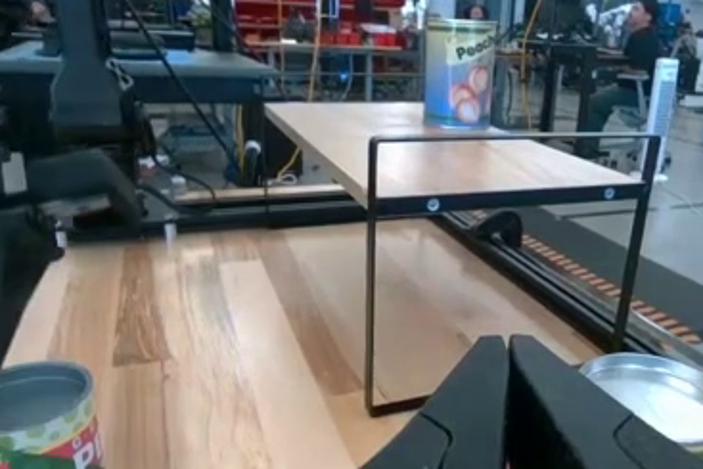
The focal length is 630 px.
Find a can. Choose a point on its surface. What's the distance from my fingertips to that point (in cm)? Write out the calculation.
Where the fingertips would meet: pixel (505, 368), depth: about 10.9 cm
Can: pixel (460, 41), depth: about 55.8 cm
Forward = object depth - fingertip depth = 55.8 - 10.9 = 44.9 cm
Right of the fingertips: about 0.3 cm
Down from the fingertips: about -21.7 cm
Total distance = sqrt(forward^2 + right^2 + down^2) = sqrt(44.9^2 + 0.3^2 + (-21.7)^2) = 49.9 cm
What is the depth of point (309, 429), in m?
0.385
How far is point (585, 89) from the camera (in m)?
3.781
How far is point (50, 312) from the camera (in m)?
0.504
